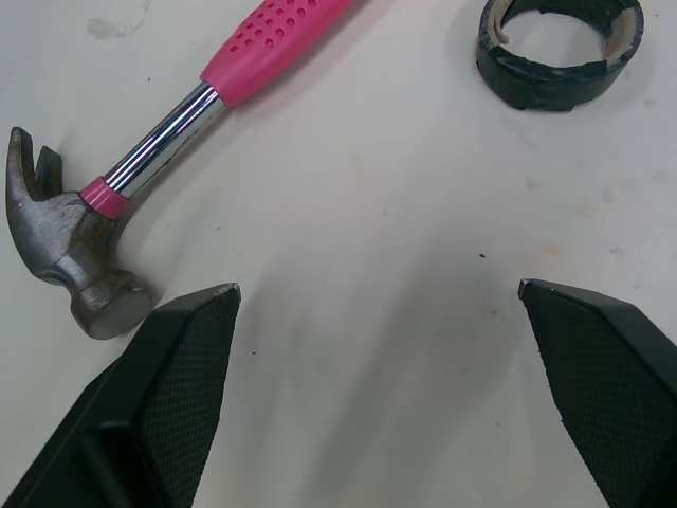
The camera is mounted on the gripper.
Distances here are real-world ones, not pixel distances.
Please give distance of pixel (x=415, y=212) from pixel (x=482, y=201). Reply in plain English.
About 0.019 m, straight-line.
Distance between pixel (x=225, y=305) and pixel (x=330, y=116) please
Reply in plain English.
roughly 0.071 m
Depth order question: does pixel (x=225, y=305) come after pixel (x=330, y=116) going away from the camera?
No.
What depth does the camera see pixel (x=288, y=19) at? Reply in plain English.
Around 0.129 m.
Range to pixel (x=482, y=201)? Reply in plain English.
0.116 m, roughly.
What distance separates pixel (x=288, y=19) from pixel (x=277, y=139)? Reply in plain English.
Best guess: 0.037 m.
What distance is pixel (x=277, y=139) from the camera at? Reply in plain English.
It's about 0.132 m away.
Let me know the depth of pixel (x=334, y=302). Reply in plain English.
Depth: 0.115 m.
